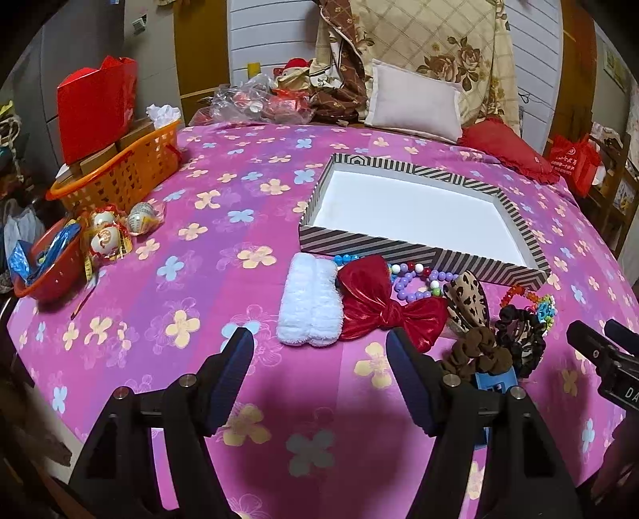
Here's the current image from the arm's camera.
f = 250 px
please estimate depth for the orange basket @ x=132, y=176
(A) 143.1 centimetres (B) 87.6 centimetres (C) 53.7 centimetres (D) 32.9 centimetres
D
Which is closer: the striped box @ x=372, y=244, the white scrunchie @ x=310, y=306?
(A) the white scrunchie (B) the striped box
A
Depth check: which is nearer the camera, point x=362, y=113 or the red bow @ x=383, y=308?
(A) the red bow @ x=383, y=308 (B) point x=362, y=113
A
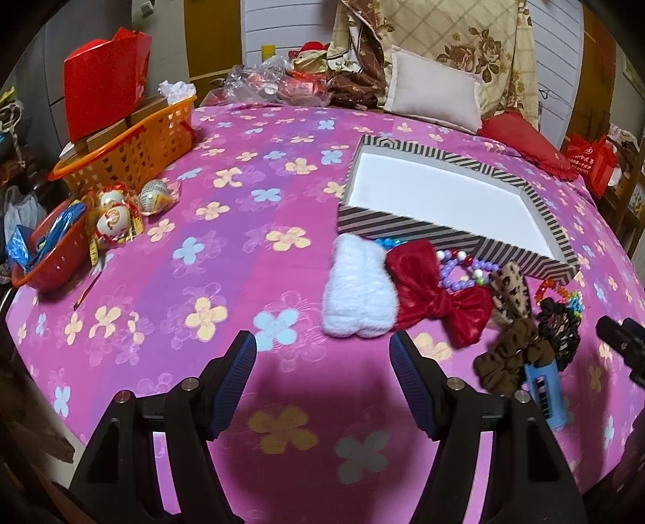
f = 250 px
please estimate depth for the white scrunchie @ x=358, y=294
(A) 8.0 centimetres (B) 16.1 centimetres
B
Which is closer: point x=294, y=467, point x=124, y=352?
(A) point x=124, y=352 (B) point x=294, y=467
B
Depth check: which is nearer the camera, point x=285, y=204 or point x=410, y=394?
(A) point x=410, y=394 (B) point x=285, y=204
A
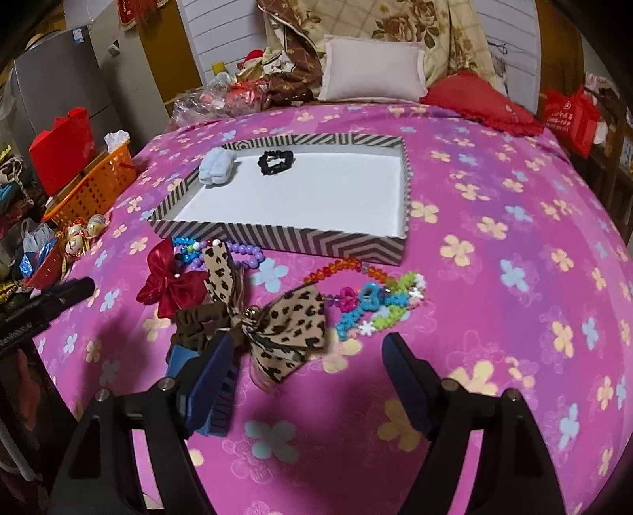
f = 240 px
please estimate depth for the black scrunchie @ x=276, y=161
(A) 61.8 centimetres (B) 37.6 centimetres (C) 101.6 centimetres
B
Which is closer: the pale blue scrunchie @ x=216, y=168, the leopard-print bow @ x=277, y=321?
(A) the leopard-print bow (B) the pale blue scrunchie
A
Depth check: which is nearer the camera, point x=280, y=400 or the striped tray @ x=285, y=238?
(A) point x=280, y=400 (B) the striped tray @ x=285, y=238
A
